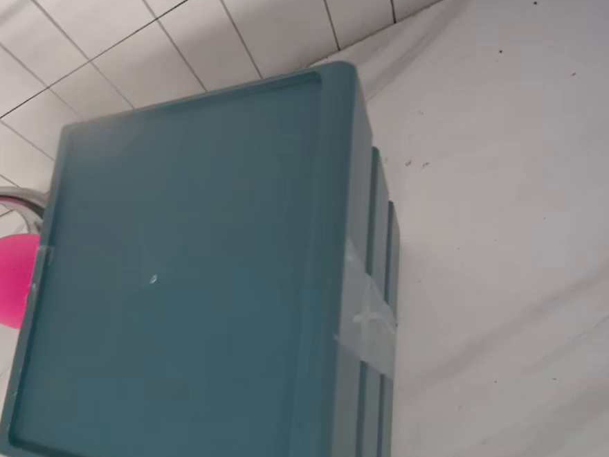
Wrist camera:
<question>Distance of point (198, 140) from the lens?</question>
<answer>10.2 inches</answer>
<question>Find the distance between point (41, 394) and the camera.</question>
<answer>9.1 inches</answer>
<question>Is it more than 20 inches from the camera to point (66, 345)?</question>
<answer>no</answer>
